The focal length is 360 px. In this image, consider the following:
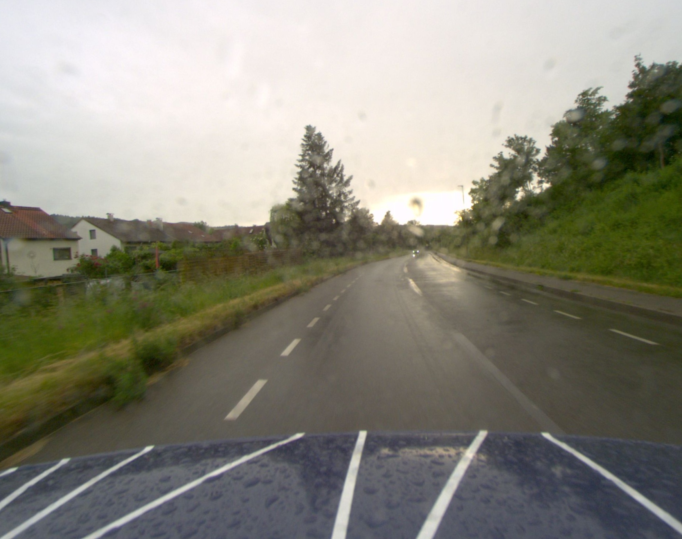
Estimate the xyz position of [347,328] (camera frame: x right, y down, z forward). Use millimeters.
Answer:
(162, 1241, 7656)

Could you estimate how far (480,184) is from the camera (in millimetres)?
50850

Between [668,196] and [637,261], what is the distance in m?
5.77

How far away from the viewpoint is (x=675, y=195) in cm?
1379

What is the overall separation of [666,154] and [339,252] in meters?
28.9

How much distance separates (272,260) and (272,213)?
38648mm

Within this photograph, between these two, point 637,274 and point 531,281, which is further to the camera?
point 531,281

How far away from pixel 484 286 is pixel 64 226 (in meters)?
43.0

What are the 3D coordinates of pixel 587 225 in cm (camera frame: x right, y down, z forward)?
(1286, -229, 1759)

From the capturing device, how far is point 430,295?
40.4ft

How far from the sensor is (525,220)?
29113mm

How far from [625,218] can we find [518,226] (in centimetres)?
1387

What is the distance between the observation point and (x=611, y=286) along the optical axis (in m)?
10.9

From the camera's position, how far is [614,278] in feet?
40.6

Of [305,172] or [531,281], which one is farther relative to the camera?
[305,172]

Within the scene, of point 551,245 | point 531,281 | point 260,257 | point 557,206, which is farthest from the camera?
point 557,206

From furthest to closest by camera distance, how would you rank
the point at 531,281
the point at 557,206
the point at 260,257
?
the point at 557,206 → the point at 260,257 → the point at 531,281

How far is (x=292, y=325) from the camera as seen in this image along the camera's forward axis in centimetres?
824

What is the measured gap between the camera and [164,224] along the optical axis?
58332 millimetres

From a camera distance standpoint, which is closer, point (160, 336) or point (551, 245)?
point (160, 336)

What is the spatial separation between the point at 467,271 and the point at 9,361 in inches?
866

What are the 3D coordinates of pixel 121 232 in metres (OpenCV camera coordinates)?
(-27.93, -4.79, 47.39)

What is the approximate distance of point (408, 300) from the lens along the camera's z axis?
11.4 metres
